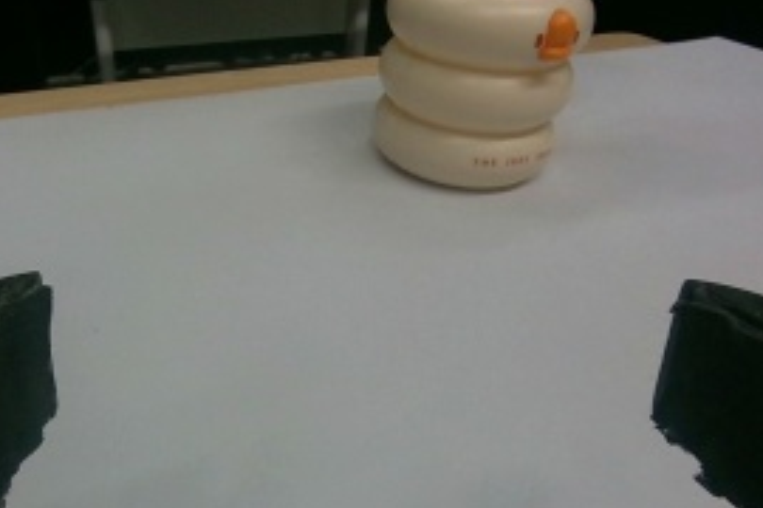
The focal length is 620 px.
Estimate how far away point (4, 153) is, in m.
0.346
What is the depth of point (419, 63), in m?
0.306
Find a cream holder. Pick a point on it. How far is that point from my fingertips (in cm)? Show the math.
Where the fingertips would meet: at (349, 317), depth ≈ 11.4 cm
Cream holder: at (473, 60), depth ≈ 29.0 cm
Ahead = object depth - fingertip depth = 29.0 - 11.4 = 17.6 cm
Right of the fingertips ≈ 7.4 cm
Down from the fingertips ≈ -11.0 cm
Straight-line distance = sqrt(ahead^2 + right^2 + down^2) = sqrt(17.6^2 + 7.4^2 + (-11.0)^2) = 22.0 cm
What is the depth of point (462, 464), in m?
0.193
